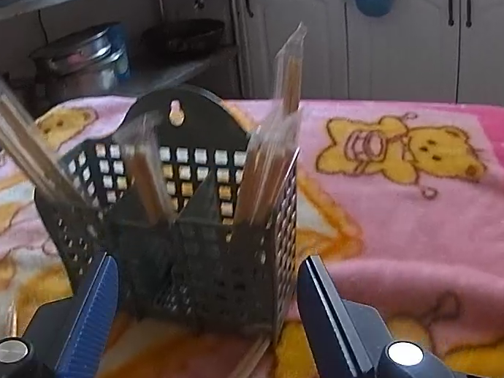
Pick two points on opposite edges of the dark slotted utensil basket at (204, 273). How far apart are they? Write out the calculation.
True span ≈ 17.4 cm
Edges: (149, 317), (197, 88)
Apparent span = √((197 − 149)² + (317 − 88)²) = 234 px
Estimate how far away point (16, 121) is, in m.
0.282
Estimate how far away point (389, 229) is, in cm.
38.5
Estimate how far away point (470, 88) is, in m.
1.330
